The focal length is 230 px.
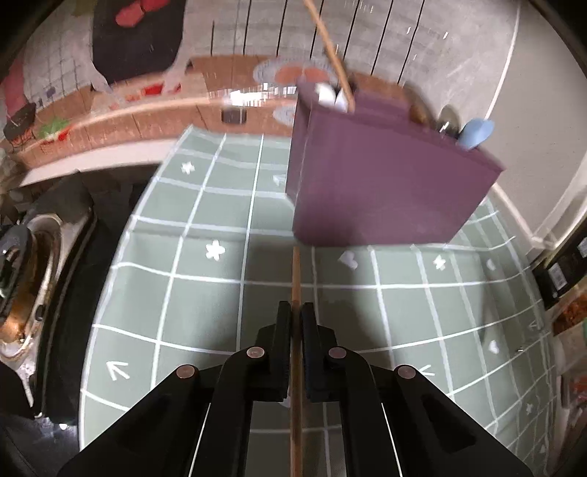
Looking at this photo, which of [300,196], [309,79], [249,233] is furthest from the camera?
[309,79]

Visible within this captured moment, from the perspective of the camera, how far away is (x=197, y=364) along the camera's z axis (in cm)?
10.8

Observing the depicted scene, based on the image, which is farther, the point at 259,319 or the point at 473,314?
the point at 473,314

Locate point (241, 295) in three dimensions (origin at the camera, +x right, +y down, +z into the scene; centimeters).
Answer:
(-3.4, 3.1, 14.0)

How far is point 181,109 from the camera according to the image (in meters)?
0.228

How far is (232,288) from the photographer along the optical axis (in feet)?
0.466

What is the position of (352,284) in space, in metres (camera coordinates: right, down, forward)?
(0.042, 0.026, 0.158)

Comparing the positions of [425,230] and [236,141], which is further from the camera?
[236,141]

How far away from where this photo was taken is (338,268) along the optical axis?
0.538 feet

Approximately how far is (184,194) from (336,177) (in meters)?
0.138

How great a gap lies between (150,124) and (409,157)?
0.318 m

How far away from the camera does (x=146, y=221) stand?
0.155 metres

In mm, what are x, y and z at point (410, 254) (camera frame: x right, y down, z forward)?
(103, 5, 183)

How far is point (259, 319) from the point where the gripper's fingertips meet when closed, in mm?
23

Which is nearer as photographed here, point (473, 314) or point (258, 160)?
point (473, 314)

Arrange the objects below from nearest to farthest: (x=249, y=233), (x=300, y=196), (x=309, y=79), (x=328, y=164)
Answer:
(x=328, y=164), (x=300, y=196), (x=249, y=233), (x=309, y=79)

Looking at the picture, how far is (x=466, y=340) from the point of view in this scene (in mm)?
138

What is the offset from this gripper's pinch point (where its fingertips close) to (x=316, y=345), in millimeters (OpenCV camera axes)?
(9, 3, -49)

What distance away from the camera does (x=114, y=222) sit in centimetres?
15.4

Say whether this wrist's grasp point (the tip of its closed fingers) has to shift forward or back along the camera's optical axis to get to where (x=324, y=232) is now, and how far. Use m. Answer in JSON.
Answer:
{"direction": "forward", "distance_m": 0.030}

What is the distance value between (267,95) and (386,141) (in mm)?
205

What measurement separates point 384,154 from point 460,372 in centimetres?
17.0

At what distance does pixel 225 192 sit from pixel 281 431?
0.632ft

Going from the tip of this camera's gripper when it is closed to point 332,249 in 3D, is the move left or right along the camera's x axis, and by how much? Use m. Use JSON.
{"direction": "right", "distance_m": 0.030}

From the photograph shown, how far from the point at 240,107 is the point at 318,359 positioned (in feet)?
0.931

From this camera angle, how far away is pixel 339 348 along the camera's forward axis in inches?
3.12

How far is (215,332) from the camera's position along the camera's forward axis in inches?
4.83
